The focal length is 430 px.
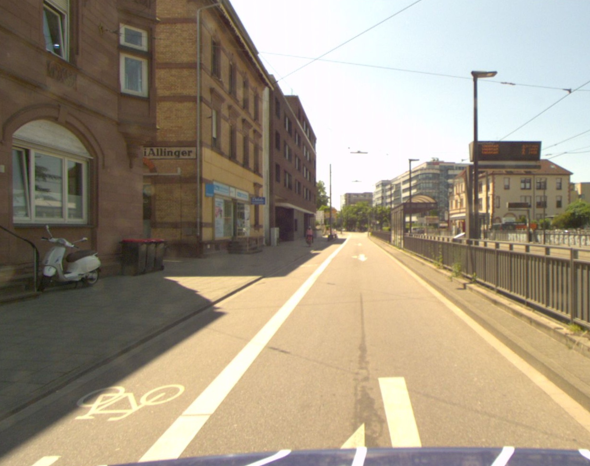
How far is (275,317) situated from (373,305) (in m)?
2.02

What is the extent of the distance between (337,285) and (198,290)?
364cm

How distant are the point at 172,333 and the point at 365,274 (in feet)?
27.9

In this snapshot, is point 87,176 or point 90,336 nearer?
point 90,336

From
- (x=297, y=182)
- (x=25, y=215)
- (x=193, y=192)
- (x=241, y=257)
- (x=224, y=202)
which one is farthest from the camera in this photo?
(x=297, y=182)

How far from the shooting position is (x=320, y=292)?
11.1m

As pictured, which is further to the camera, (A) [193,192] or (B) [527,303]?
(A) [193,192]

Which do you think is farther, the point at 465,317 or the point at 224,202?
the point at 224,202

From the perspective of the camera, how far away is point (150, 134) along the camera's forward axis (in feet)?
46.9

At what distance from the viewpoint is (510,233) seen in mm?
36525

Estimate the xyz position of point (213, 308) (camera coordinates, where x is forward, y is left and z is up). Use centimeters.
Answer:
(941, 158, -157)

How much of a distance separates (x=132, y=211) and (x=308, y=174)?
50854mm

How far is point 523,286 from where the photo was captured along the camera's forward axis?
6.13 m

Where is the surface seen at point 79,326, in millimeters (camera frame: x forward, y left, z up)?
(7653, 3369, -1497)

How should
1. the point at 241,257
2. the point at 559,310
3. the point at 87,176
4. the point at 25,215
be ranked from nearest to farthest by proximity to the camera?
the point at 559,310 → the point at 25,215 → the point at 87,176 → the point at 241,257

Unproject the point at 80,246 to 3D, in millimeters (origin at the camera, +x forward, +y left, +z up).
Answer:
(12528, 5492, -358)

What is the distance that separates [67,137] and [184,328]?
6.94 m

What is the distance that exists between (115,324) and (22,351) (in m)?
1.61

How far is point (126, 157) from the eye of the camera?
566 inches

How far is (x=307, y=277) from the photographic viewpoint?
14551 millimetres

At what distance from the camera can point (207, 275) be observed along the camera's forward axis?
15.0 metres

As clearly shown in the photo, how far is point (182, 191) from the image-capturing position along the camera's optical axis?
21296 mm

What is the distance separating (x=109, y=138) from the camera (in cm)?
1347
